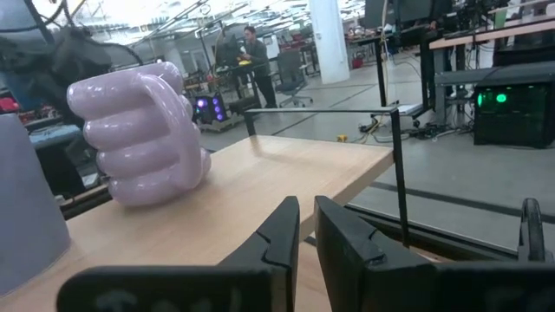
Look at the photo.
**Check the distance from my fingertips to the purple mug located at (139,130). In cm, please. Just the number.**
15.5

